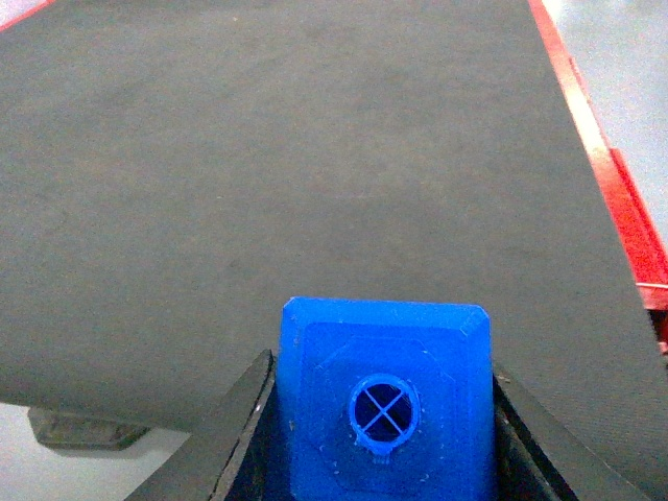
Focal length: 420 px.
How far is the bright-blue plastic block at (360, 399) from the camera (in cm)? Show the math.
Real size ≈ 4.0 cm
Edges: (279, 399), (492, 399)
Apparent size = 492 − 279 = 213 px
Depth = focal length × real size / apparent size = 420 × 4.0 / 213 = 7.9 cm
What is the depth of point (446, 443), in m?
0.075
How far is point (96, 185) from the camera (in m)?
0.562
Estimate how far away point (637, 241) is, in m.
0.422
